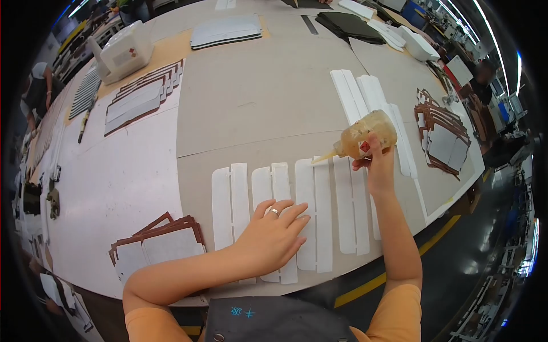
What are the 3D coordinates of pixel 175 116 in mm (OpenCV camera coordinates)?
(-242, -145, 348)

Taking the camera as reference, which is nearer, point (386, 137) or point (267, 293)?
point (386, 137)

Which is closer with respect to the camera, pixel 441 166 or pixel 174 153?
pixel 174 153

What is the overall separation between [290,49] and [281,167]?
0.37 m

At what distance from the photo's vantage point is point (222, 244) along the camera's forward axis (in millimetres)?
291

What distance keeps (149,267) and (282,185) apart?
0.27 meters

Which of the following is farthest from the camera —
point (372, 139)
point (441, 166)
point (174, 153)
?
point (441, 166)

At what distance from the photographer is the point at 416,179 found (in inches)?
14.47

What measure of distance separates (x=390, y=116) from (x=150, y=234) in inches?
25.17

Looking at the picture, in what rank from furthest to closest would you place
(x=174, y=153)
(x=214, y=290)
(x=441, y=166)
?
(x=441, y=166), (x=174, y=153), (x=214, y=290)

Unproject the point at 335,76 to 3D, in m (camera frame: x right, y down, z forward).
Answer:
(0.158, -0.276, 0.405)

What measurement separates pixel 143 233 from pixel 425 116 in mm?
823

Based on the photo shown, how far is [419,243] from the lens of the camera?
1.14 metres

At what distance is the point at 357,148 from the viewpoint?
0.869ft

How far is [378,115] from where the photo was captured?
0.24 metres

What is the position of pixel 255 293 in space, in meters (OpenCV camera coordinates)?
(-0.041, 0.211, 0.266)

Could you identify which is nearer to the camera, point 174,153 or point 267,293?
point 267,293

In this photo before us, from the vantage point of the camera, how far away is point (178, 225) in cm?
28.2

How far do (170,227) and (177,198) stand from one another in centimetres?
5.8

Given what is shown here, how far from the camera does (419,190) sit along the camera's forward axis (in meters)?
0.36

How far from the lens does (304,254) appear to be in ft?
0.97

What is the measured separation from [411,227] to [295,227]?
0.33 meters

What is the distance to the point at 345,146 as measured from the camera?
10.97 inches
